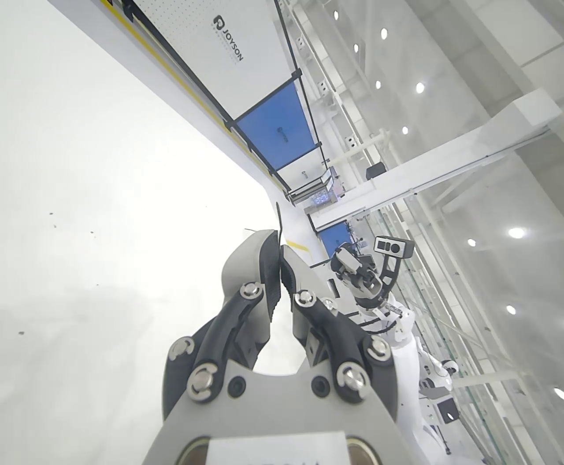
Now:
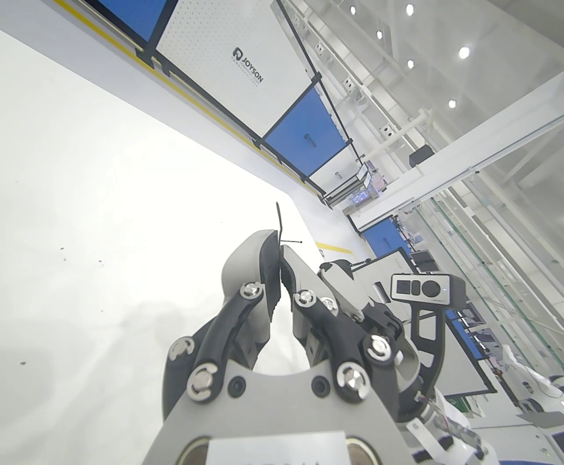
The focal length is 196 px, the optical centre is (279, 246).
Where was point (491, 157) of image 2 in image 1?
[428, 183]
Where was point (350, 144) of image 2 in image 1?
[318, 147]
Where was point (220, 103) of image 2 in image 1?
[192, 70]
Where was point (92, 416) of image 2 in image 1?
[87, 395]
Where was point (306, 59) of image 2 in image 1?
[288, 51]
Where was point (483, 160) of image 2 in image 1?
[421, 184]
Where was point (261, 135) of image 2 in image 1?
[234, 118]
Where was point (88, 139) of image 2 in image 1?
[70, 91]
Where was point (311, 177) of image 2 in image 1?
[279, 171]
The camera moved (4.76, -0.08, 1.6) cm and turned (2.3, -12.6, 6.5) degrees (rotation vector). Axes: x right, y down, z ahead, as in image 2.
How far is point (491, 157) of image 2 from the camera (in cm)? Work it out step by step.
In image 1: (428, 183)
Lens distortion: small
Corrected for the turn = (428, 183) rotated by (-2.3, 12.6, -6.5) degrees = (497, 156)
Disparity in x = 497 - 491 = 6 px, too small to triangulate
Depth by eye ≈ 277.5 cm
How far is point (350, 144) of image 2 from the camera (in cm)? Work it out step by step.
In image 1: (318, 147)
Lens distortion: small
Corrected for the turn = (318, 147) rotated by (-2.3, 12.6, -6.5) degrees = (352, 144)
Disparity in x = 352 - 350 = 2 px, too small to triangulate
Depth by eye ≈ 289.8 cm
